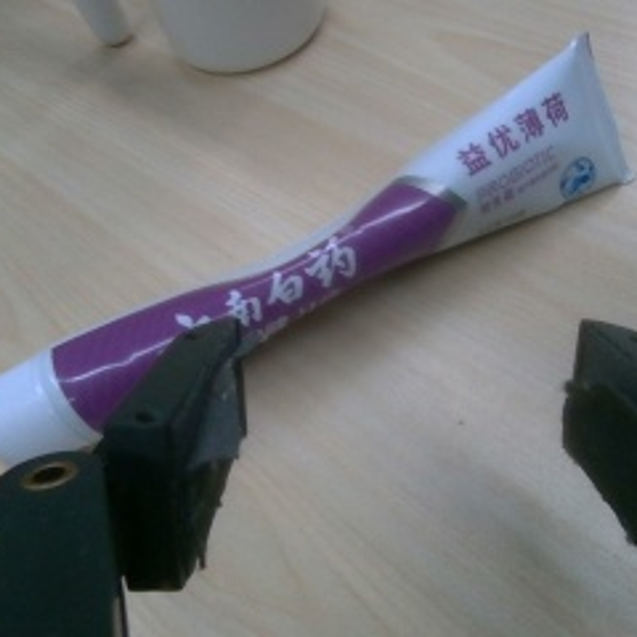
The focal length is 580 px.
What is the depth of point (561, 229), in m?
0.178
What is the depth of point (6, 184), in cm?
23.0
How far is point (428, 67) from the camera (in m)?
0.226
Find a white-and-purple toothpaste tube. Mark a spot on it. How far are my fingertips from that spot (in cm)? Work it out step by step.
Where the fingertips would meet: pixel (400, 351), depth ≈ 11.2 cm
White-and-purple toothpaste tube: pixel (325, 280), depth ≈ 14.6 cm
Ahead = object depth - fingertip depth = 14.6 - 11.2 = 3.4 cm
Right of the fingertips ≈ -1.6 cm
Down from the fingertips ≈ -1.6 cm
Distance = √(ahead² + right² + down²) = √(3.4² + (-1.6)² + (-1.6)²) = 4.1 cm
